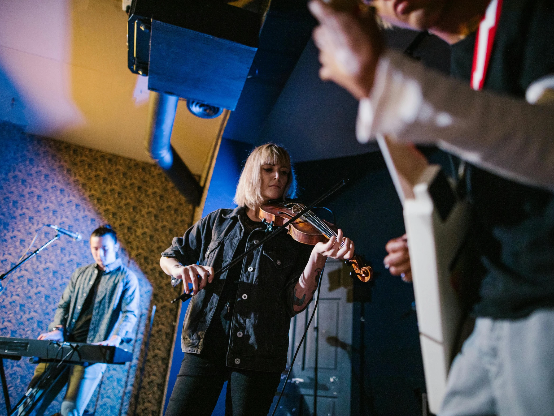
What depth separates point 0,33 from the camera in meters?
3.44

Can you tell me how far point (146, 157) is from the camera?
5.71 m

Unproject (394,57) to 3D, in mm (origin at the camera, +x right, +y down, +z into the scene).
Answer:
(151, -193, 479)

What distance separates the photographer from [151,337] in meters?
5.12

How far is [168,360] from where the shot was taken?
196 inches

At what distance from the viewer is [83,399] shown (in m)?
2.82

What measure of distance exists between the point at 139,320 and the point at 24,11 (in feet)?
12.2

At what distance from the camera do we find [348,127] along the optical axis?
12.9ft

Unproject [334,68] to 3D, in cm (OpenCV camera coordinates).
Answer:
(8, -19, 52)

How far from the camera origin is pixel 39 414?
2741 mm

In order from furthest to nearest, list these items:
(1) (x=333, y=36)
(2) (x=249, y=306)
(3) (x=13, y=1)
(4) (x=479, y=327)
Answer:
(3) (x=13, y=1)
(2) (x=249, y=306)
(4) (x=479, y=327)
(1) (x=333, y=36)

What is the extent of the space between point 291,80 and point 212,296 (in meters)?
2.30

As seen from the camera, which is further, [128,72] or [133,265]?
[133,265]

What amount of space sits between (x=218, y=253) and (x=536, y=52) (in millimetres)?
1451

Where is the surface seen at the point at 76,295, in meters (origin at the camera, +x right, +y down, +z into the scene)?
(-1.83, 0.80, 3.46)

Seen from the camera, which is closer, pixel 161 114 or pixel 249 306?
pixel 249 306

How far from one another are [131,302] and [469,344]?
338 centimetres

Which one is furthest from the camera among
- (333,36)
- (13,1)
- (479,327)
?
(13,1)

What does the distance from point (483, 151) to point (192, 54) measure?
2.65m

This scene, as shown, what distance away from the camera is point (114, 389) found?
15.7 feet

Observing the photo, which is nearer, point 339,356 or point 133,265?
point 339,356

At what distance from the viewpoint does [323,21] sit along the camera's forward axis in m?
0.50

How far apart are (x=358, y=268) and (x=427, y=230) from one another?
1.16 m
